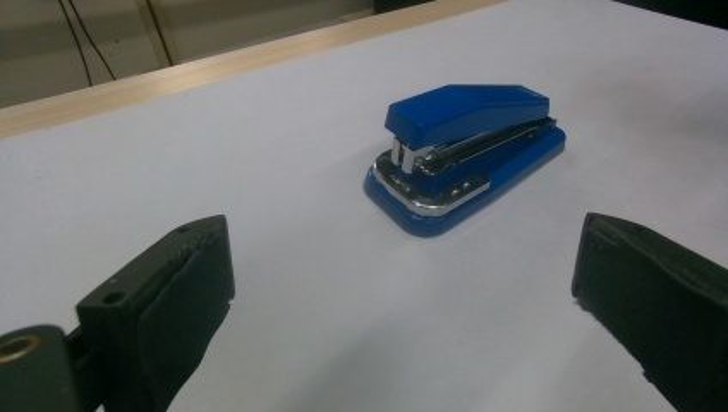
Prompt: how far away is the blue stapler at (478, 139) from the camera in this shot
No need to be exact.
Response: 21 cm

